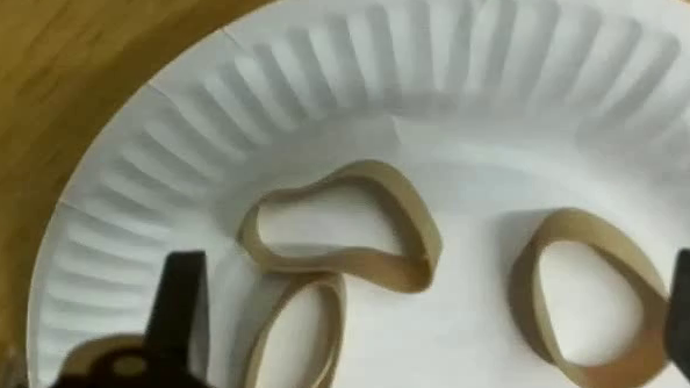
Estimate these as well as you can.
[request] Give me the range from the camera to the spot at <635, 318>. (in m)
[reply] 0.224 m.
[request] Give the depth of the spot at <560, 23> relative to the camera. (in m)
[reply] 0.194 m.
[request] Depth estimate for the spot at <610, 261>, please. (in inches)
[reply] 8.6 in.
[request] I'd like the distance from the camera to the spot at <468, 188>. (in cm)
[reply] 21.6 cm.
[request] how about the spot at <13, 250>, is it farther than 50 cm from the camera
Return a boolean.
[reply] False
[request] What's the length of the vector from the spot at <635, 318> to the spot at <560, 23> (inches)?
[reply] 3.2 in.
